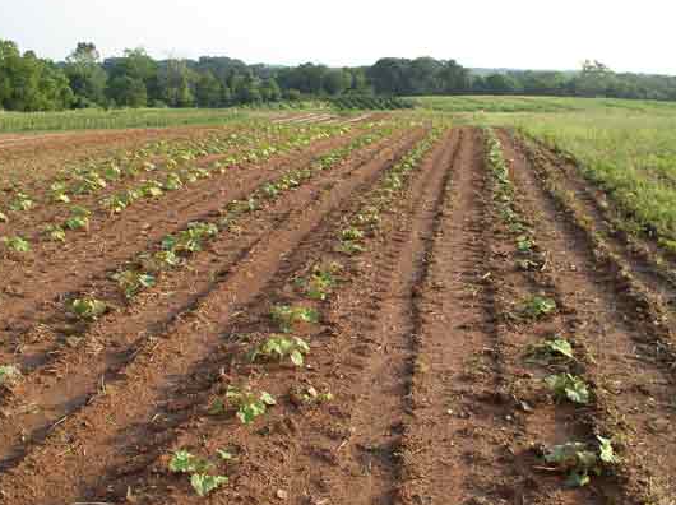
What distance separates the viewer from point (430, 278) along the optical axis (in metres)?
8.17

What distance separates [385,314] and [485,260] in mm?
2778

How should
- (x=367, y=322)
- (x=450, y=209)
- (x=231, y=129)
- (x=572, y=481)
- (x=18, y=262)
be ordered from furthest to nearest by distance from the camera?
1. (x=231, y=129)
2. (x=450, y=209)
3. (x=18, y=262)
4. (x=367, y=322)
5. (x=572, y=481)

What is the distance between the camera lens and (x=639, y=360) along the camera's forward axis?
5.84m

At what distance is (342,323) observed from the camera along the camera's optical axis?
670cm

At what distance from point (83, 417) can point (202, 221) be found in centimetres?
711

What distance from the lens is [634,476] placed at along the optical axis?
405cm

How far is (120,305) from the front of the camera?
7091 mm

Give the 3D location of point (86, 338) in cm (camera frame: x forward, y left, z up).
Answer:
(610, 269, -92)

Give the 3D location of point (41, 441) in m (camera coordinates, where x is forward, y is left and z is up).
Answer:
(4.43, 2.30, -1.47)

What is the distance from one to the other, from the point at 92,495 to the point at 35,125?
4271 cm

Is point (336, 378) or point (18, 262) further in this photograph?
point (18, 262)

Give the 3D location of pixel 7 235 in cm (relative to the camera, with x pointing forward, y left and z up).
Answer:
(1023, 595, 31)

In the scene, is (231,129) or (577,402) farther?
(231,129)

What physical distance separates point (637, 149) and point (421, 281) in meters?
17.8

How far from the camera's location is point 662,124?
3721 centimetres

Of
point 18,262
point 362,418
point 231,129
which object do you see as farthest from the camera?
point 231,129

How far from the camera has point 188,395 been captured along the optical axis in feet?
16.9

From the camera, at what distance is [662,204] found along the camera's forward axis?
1199 centimetres

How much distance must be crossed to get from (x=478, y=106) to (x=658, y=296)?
74.8 m

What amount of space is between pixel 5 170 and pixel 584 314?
18149 millimetres

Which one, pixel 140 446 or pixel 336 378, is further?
pixel 336 378

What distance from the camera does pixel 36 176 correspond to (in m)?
16.7
